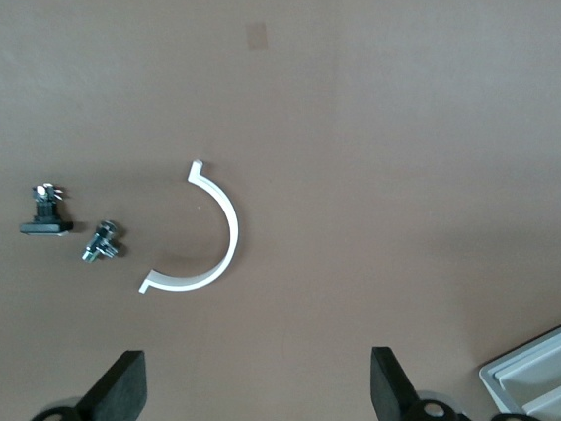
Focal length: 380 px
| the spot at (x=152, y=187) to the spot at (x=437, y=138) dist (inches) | 14.5 |
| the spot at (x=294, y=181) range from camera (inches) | 19.5 |
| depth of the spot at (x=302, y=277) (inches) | 20.8 |
